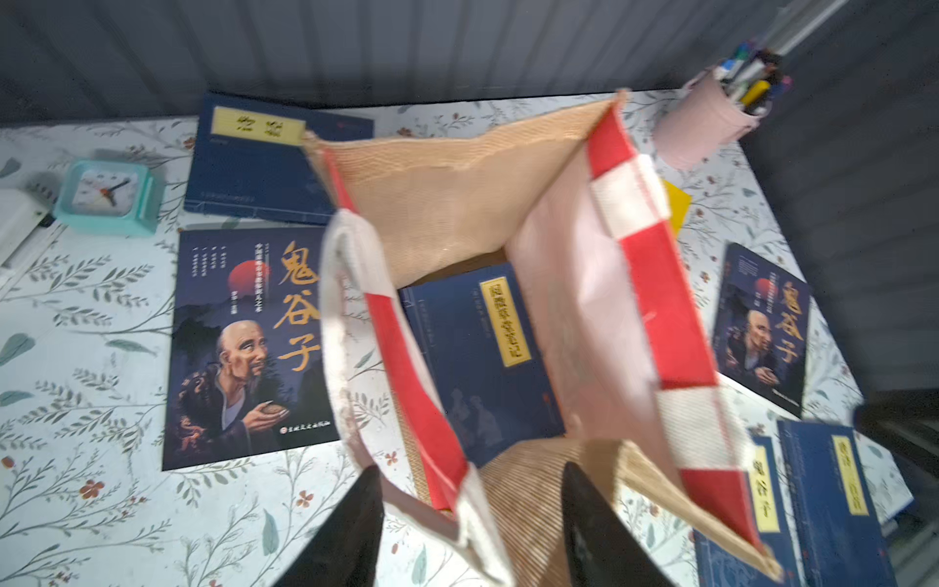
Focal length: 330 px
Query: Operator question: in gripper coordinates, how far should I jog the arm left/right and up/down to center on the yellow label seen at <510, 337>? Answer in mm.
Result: In the gripper's frame, pointing the fingers straight at the yellow label seen at <510, 337> calls for a shift of 46 mm to the right and 118 mm down.
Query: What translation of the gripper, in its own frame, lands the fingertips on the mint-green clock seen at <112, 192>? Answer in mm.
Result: It's 333 mm to the left, 28 mm up and 252 mm forward.
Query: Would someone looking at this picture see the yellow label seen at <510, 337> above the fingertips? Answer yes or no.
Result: Yes.
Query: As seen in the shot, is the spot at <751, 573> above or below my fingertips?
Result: The spot at <751, 573> appears below the fingertips in the shot.
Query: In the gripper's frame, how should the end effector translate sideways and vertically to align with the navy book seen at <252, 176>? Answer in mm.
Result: To center the navy book seen at <252, 176> on the tool axis, the gripper moves 238 mm to the left and 32 mm up.
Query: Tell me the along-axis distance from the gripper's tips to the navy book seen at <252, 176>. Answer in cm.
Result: About 31.6 cm, forward only.
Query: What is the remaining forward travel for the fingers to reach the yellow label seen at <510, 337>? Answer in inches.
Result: Approx. 9.6 in.
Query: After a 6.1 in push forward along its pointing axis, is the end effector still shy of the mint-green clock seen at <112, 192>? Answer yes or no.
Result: Yes
